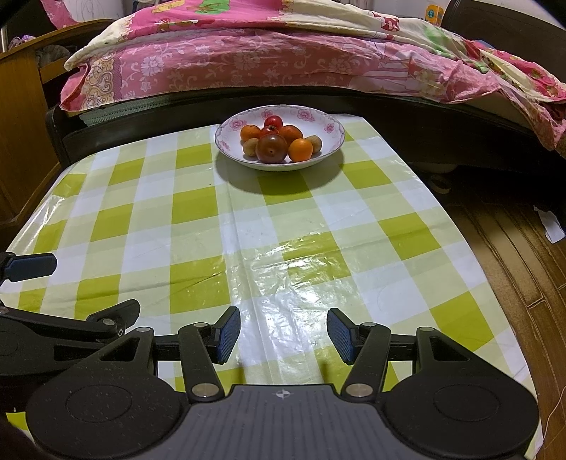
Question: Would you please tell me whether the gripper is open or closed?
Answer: It is open.

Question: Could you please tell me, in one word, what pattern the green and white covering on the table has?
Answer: Checked

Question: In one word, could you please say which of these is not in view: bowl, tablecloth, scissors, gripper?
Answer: Scissors

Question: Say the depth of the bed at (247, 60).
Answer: Around 0.346 m

